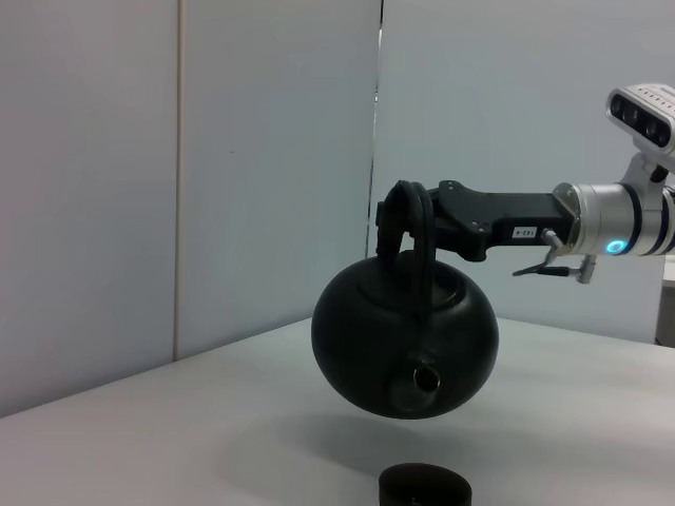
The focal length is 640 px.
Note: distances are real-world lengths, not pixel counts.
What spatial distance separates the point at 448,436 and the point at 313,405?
11.7 cm

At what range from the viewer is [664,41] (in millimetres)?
779

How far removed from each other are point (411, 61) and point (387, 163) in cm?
15.1

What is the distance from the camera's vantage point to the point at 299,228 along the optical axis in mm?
821

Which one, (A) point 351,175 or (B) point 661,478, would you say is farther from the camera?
(A) point 351,175

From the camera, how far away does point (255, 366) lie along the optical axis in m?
0.644

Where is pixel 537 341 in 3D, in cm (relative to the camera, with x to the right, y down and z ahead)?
(25.3, 10.5, 78.9)

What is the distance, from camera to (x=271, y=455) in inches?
17.75

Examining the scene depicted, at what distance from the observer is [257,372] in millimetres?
626

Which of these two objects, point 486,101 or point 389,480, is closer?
point 389,480

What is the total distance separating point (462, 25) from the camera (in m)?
0.896

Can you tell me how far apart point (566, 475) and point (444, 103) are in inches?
23.71

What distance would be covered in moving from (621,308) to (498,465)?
472 mm

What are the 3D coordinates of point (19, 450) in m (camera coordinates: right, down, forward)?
(-0.213, 0.134, 0.444)

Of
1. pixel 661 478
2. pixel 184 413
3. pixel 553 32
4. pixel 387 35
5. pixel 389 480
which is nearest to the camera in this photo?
pixel 389 480

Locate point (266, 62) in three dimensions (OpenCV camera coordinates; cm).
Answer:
(-7.1, -21.5, 71.9)

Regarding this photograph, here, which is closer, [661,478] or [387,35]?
[661,478]

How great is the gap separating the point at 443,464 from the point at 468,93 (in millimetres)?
596

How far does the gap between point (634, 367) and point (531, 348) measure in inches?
4.30

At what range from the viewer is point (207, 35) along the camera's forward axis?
24.91 inches

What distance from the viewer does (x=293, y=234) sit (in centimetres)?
81.0

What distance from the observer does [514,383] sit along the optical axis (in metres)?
0.629

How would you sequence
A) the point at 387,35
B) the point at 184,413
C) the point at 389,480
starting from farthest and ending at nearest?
the point at 387,35 > the point at 184,413 > the point at 389,480
